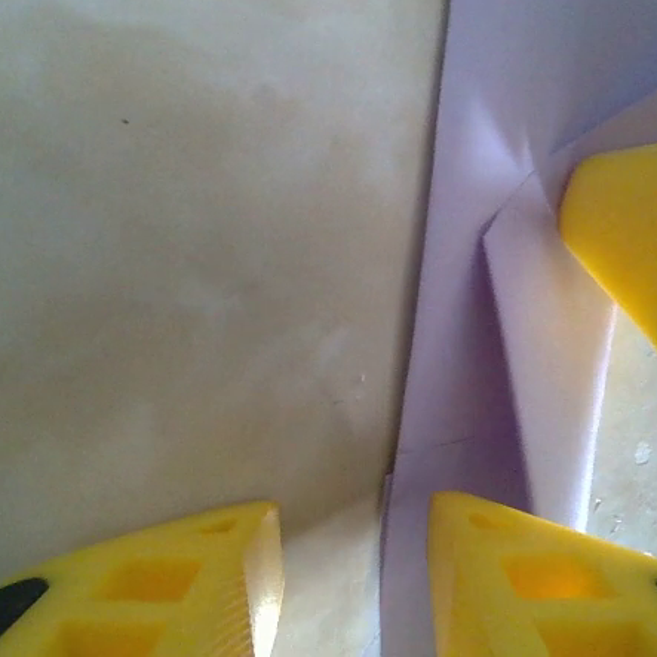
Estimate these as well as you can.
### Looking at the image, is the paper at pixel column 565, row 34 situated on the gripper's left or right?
Right, as far as I can tell.

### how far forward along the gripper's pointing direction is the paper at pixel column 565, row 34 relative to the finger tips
45 mm from the fingertips.

